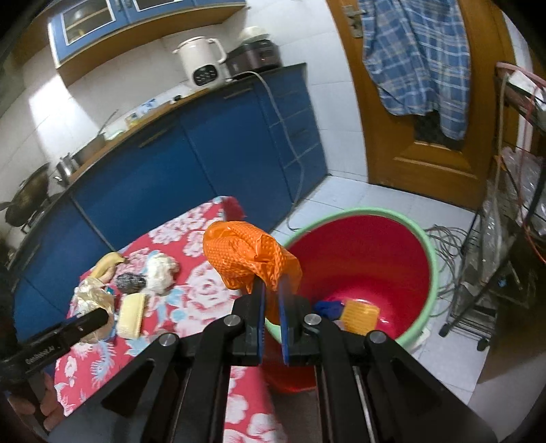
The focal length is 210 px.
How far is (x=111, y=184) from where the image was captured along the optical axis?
537 mm

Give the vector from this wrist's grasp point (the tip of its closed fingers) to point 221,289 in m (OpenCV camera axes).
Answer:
(-0.070, 0.052, 0.146)

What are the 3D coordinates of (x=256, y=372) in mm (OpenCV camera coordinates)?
(-15, 153, 180)

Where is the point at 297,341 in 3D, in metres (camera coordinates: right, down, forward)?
(0.009, 0.042, 0.067)

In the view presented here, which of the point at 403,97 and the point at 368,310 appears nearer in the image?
the point at 368,310

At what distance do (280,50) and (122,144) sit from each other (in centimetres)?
102.5

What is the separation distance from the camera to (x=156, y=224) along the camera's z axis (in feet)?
2.289

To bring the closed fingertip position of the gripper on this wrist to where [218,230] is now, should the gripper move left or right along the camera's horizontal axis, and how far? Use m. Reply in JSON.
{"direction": "left", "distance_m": 0.040}

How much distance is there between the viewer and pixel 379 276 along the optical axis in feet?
1.245

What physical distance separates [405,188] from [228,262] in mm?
1221

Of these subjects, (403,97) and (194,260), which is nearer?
(194,260)

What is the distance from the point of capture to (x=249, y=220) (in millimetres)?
1021

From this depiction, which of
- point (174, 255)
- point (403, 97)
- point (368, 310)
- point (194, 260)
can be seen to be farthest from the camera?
point (403, 97)

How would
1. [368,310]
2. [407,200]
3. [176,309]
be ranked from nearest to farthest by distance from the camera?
[176,309] → [368,310] → [407,200]

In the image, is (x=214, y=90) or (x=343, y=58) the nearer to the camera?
(x=214, y=90)

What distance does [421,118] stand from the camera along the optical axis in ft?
2.278

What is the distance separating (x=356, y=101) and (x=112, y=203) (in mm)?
1195

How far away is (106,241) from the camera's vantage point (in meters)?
0.570

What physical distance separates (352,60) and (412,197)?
804mm

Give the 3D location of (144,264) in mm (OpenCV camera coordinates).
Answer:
(-270, 84, 383)

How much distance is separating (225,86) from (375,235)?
768 mm

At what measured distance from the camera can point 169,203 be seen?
0.716 metres

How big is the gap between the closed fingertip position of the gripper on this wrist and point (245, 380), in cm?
13.3

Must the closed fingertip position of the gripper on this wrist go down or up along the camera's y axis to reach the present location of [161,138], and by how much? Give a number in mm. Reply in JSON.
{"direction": "up", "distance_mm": 343}

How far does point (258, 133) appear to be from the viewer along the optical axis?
35.26 inches

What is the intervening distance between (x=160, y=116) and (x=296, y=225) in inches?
33.78

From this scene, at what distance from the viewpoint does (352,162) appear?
1.200 meters
